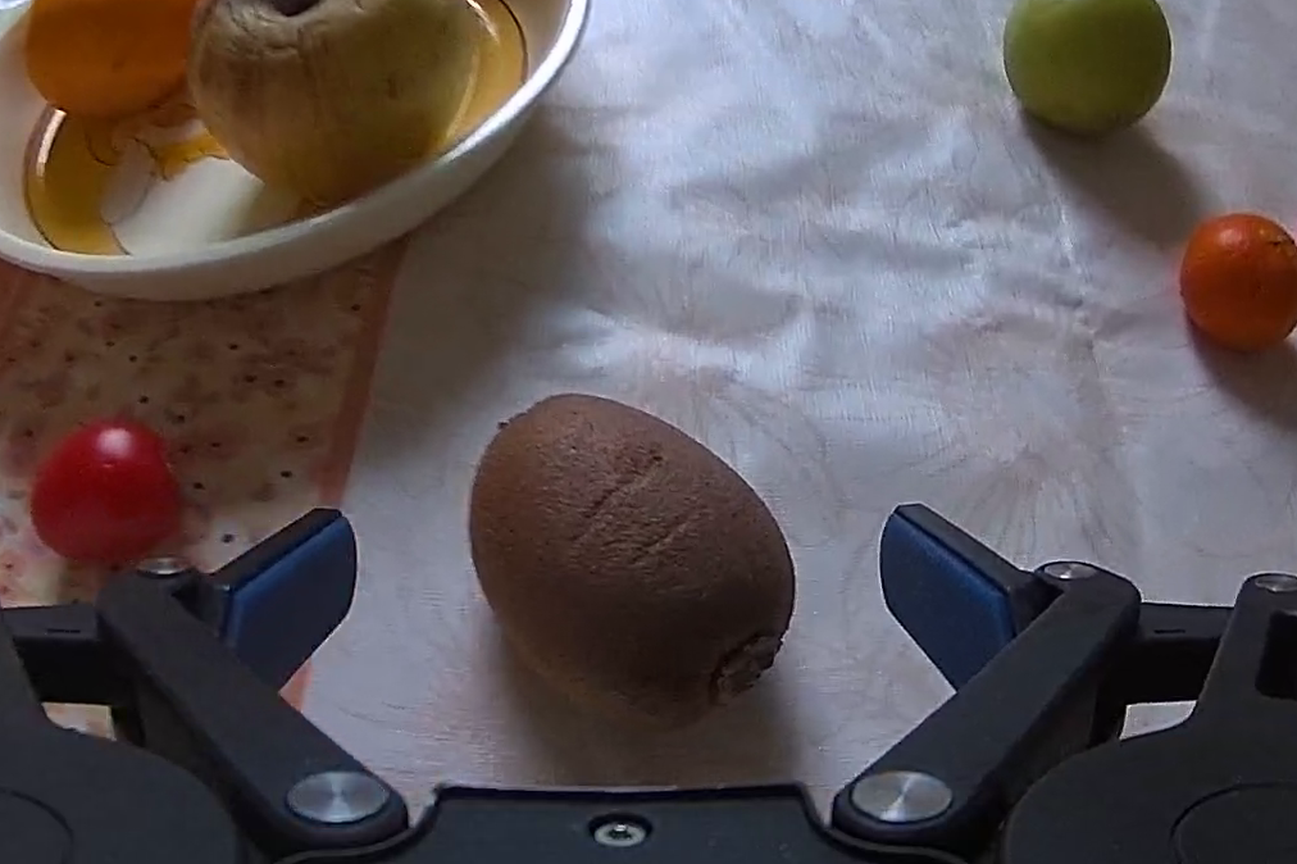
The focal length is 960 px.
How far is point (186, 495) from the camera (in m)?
0.193
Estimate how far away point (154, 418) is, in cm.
20.5
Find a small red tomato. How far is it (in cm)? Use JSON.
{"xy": [105, 489], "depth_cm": 17.1}
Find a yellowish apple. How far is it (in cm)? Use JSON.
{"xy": [336, 57], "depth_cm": 19.8}
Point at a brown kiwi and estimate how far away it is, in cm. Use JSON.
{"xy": [631, 556], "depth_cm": 14.9}
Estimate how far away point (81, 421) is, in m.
0.205
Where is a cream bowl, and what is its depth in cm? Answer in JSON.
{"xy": [513, 108], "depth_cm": 21.9}
